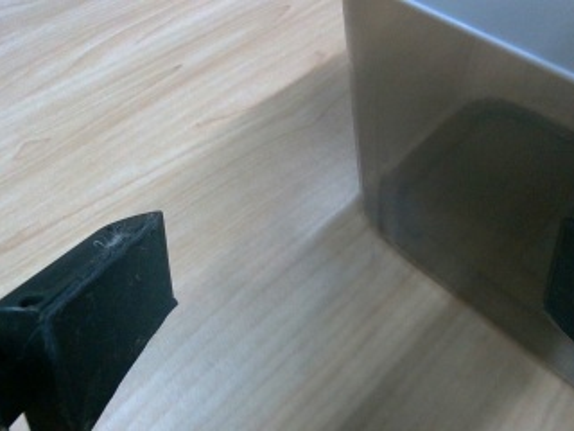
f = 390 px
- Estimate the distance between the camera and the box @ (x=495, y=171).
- Maybe 4 inches.
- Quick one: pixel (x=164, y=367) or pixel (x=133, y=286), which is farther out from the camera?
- The farther one is pixel (x=164, y=367).
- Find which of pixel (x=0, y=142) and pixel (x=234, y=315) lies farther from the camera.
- That's pixel (x=0, y=142).
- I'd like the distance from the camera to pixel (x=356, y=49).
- It's about 4 inches away.
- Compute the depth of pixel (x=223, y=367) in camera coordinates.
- It's about 6 inches away.
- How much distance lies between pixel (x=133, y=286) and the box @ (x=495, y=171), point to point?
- I'd say 3 inches.
